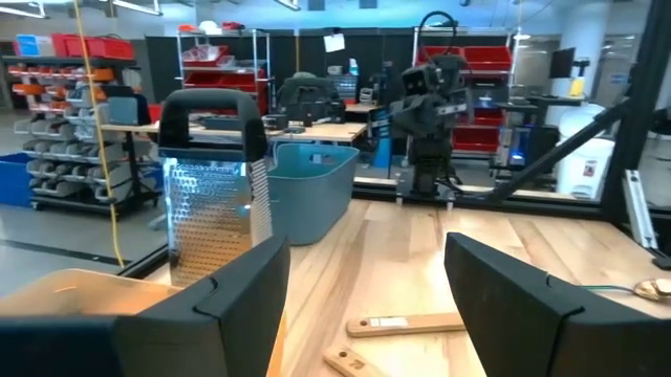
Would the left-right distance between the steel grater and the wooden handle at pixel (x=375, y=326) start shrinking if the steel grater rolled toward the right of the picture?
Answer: yes
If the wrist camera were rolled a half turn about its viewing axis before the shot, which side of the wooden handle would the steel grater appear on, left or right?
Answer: right
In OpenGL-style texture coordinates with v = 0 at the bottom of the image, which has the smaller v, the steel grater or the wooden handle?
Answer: the wooden handle
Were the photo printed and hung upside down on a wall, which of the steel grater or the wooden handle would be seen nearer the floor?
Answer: the steel grater
